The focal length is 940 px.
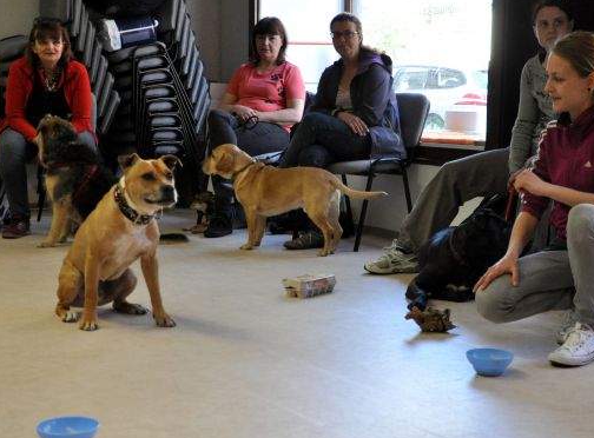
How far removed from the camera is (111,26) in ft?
19.3

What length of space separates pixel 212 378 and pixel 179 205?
3944mm

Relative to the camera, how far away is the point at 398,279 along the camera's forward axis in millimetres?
4074

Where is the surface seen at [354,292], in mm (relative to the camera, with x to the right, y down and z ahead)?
(232, 300, 3812)

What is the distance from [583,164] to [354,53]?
244cm

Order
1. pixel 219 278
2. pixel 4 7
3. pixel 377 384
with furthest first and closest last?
pixel 4 7, pixel 219 278, pixel 377 384

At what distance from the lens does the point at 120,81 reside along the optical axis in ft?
19.8

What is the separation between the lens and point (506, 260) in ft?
9.32

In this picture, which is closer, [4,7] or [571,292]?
[571,292]

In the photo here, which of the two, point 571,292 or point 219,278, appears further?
point 219,278

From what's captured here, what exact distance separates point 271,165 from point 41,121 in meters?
1.26

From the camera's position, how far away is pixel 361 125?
489 centimetres

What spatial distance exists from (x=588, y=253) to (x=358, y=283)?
1453 mm

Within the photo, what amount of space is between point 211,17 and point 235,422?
5.05 m

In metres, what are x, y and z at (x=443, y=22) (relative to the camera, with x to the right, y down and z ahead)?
(0.82, -1.10, 5.27)

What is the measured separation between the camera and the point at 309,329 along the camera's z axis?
321cm

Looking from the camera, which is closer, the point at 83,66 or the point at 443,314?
the point at 443,314

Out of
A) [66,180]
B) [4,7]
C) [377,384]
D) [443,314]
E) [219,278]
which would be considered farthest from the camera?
[4,7]

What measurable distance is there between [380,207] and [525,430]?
3.31 m

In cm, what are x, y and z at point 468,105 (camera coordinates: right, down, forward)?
(94, -63, 516)

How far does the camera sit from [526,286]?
282cm

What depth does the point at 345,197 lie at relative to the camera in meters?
5.43

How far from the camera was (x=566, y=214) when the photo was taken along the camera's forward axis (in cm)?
292
